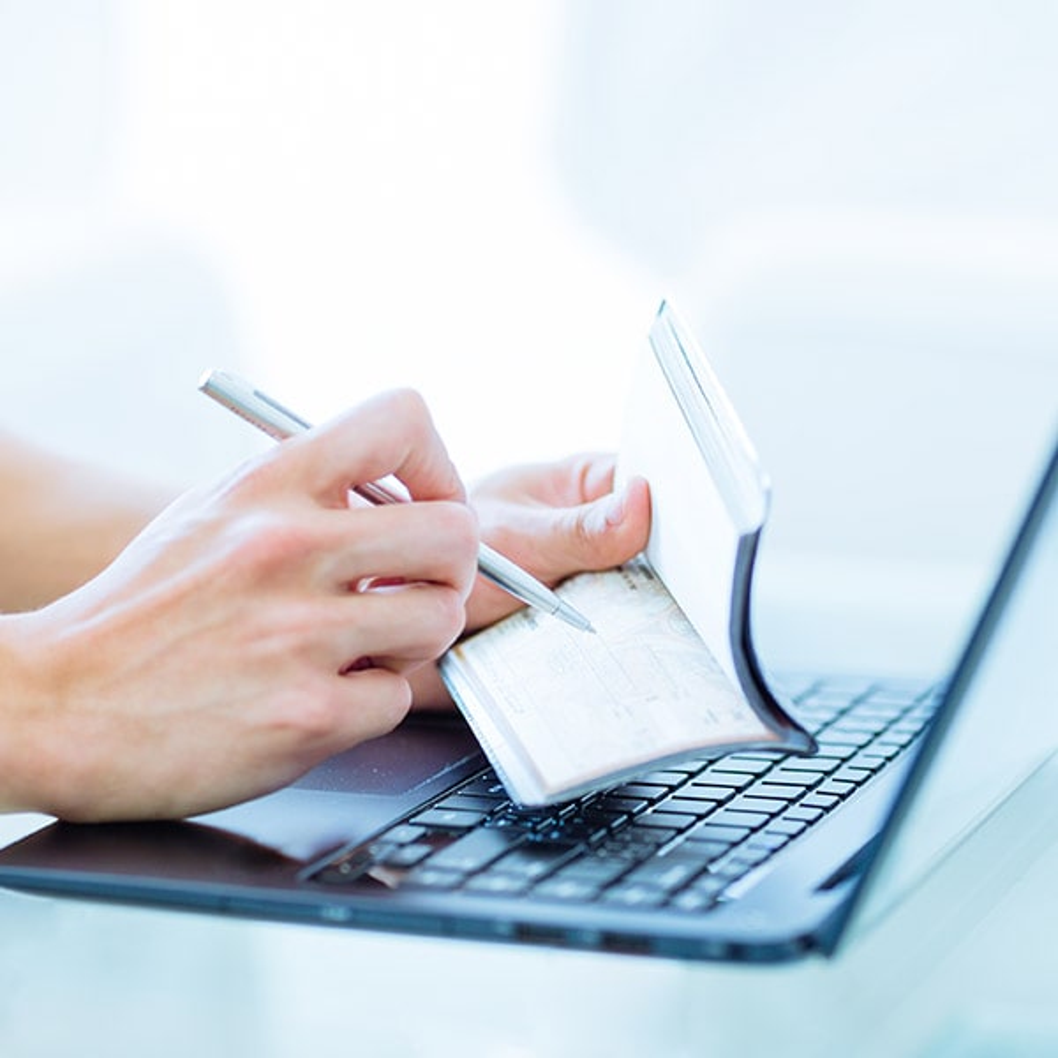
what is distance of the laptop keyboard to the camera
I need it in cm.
105.9 cm.

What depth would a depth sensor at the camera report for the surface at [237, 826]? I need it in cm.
106.2 cm.

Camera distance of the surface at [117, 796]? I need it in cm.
105.5 cm.

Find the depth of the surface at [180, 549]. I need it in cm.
107.3 cm.

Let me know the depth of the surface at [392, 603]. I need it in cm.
107.4 cm.

